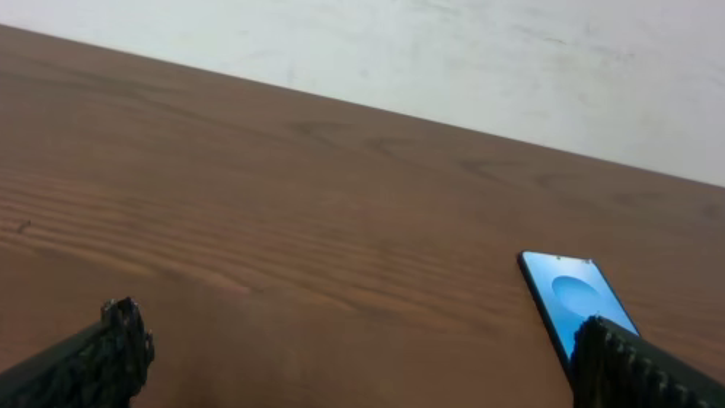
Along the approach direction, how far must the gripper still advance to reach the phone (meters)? 0.232 m
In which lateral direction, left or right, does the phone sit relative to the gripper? right
